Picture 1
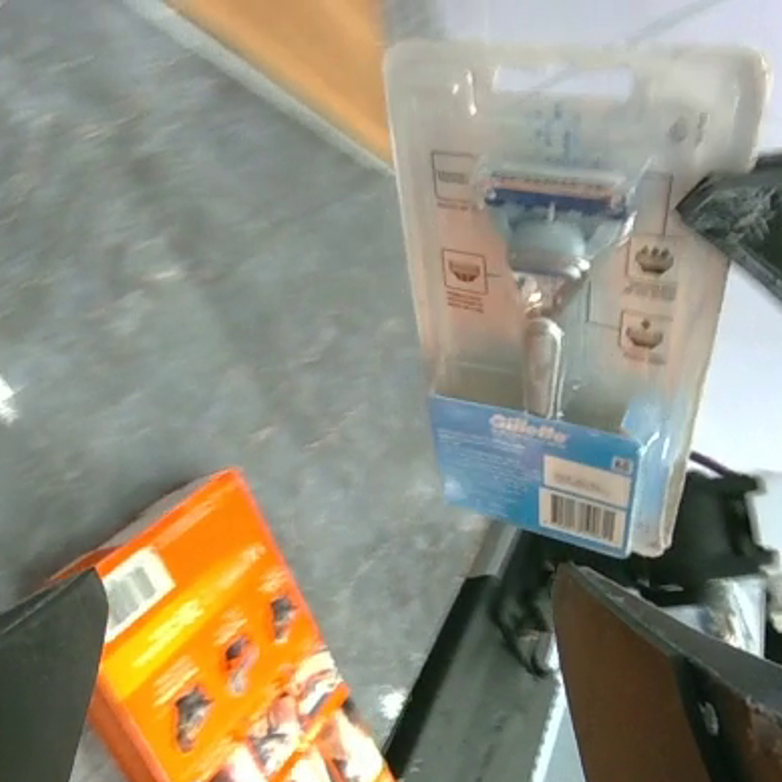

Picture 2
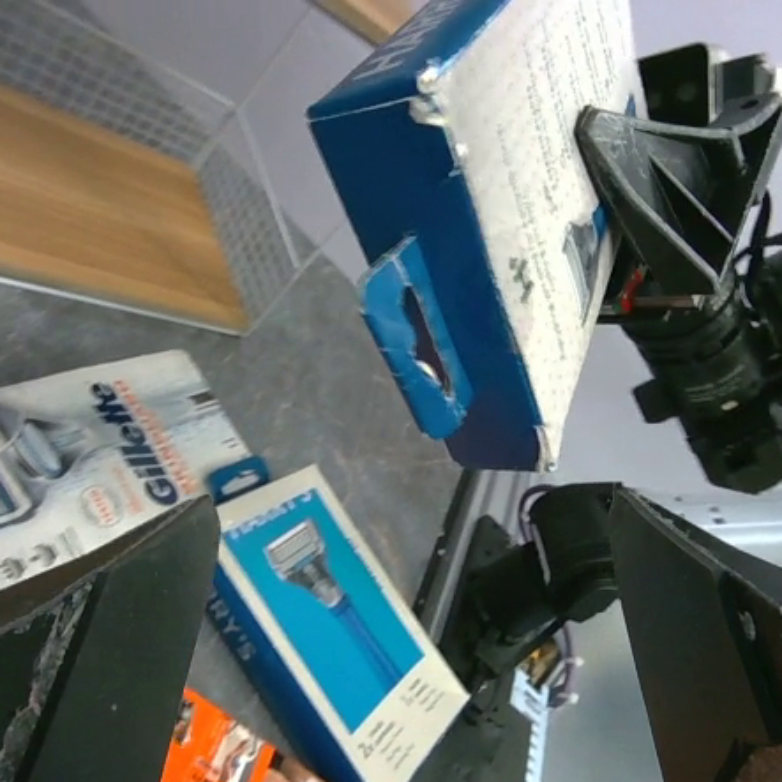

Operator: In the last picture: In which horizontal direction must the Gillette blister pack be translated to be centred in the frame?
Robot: Right
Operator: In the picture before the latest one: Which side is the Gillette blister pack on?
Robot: Right
